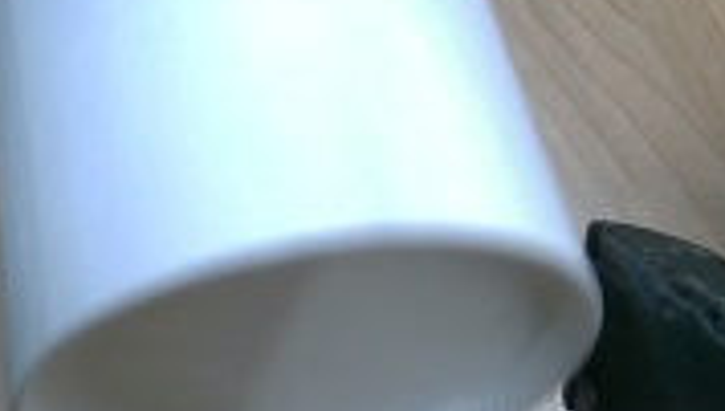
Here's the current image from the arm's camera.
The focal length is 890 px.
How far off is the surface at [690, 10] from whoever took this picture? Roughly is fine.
24 cm
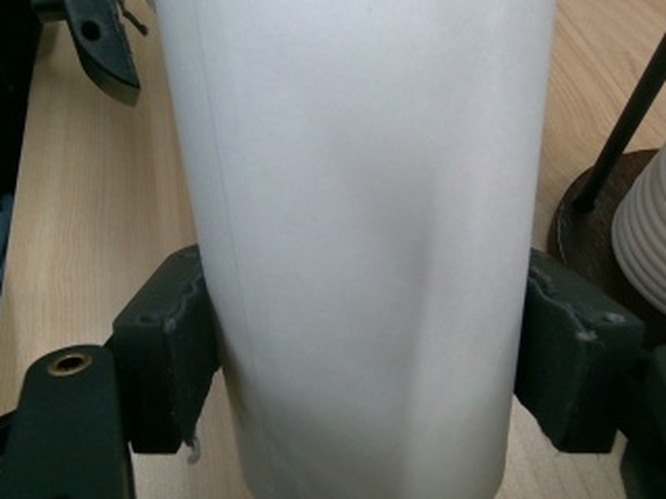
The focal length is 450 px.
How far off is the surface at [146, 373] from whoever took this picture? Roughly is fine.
6 cm
